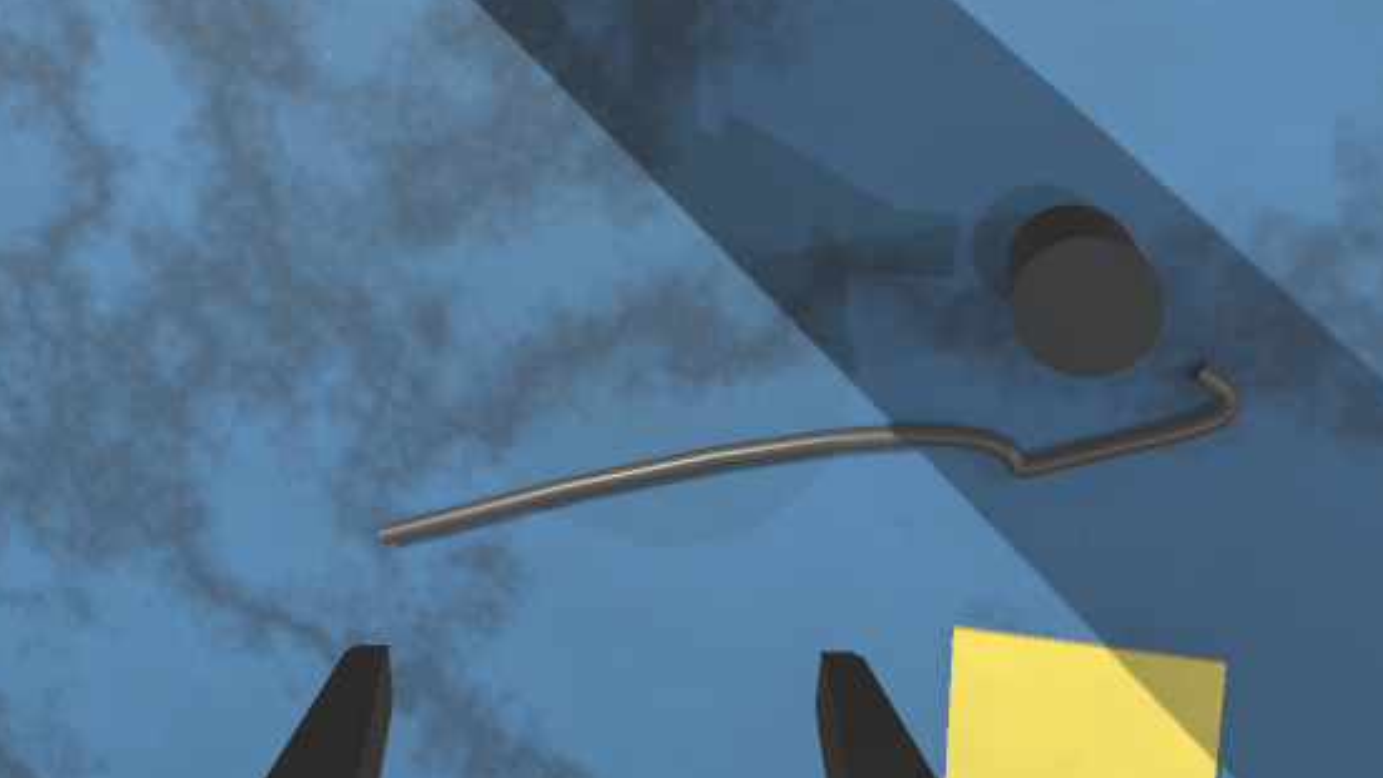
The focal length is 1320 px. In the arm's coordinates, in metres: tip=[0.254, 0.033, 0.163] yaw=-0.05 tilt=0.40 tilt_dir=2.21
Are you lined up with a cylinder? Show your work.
Cylinder: at (1083, 292)
Going straight down, the gripper lands at: (843, 232)
Gap right in the picture: about 0.056 m
Gap up in the picture: about -0.002 m
Picture right, in the arm's axes = (cos(yaw), sin(yaw)) = (cos(-0.05), sin(-0.05)) = (0.999, -0.050)
Picture up, in the arm's axes = (-sin(yaw), cos(yaw)) = (0.050, 0.999)
Move = gap right * picture right + gap up * picture up = 0.056 * (0.999, -0.050) + (-0.002) * (0.050, 0.999) = (0.056, -0.005) m
New position = tip + move = (0.254, 0.033) + (0.056, -0.005) = (0.310, 0.028) m
Length of the move = sqrt(0.056^2 + (-0.005)^2) = 0.056 m
Lined up (within 0.02 m)? 0.056 >= 0.02, so no
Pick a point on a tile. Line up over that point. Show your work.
Tile: at (1080, 734)
Going straight down, the gripper lands at: (843, 232)
Gap right in the picture: about 0.068 m
Gap up in the picture: about -0.132 m
Picture right, in the arm's axes = (cos(yaw), sin(yaw)) = (cos(-0.05), sin(-0.05)) = (0.999, -0.050)
Picture up, in the arm's axes = (-sin(yaw), cos(yaw)) = (0.050, 0.999)
Move = gap right * picture right + gap up * picture up = 0.068 * (0.999, -0.050) + (-0.132) * (0.050, 0.999) = (0.061, -0.135) m
New position = tip + move = (0.254, 0.033) + (0.061, -0.135) = (0.315, -0.102) m
Length of the move = sqrt(0.061^2 + (-0.135)^2) = 0.148 m
Lined up to begin with (within 0.02 m)? 0.148 >= 0.02, so no
